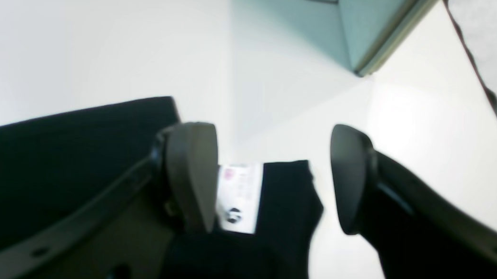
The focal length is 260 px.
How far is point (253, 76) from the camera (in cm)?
24.5
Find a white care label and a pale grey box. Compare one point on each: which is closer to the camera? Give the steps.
White care label: pixel (239, 198), depth ≈ 20.3 cm
Pale grey box: pixel (363, 24), depth ≈ 25.8 cm
Compare the depths: 20.3 < 25.8
Closer to the camera: white care label
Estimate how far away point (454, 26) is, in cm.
35.1
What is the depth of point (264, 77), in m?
0.25
